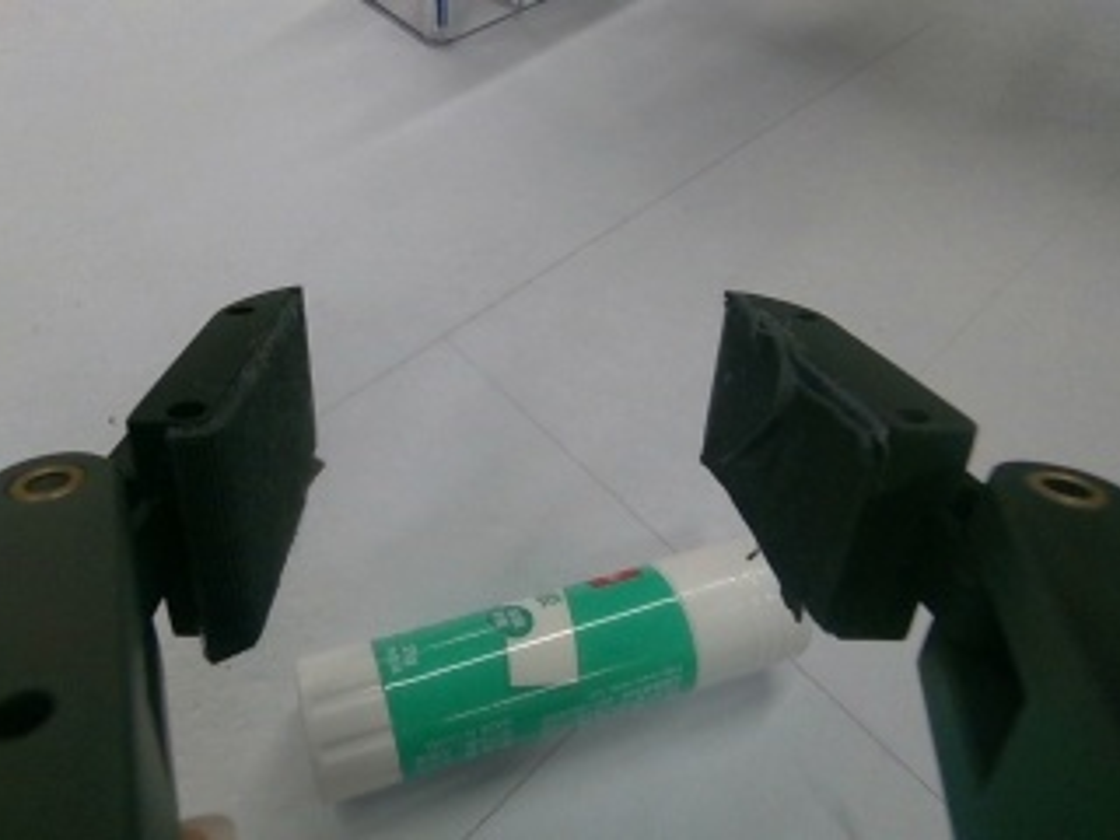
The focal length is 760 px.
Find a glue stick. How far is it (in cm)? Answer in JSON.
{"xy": [554, 659], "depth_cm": 13.5}
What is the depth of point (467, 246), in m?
0.226
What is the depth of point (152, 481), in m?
0.080
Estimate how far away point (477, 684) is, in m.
0.132
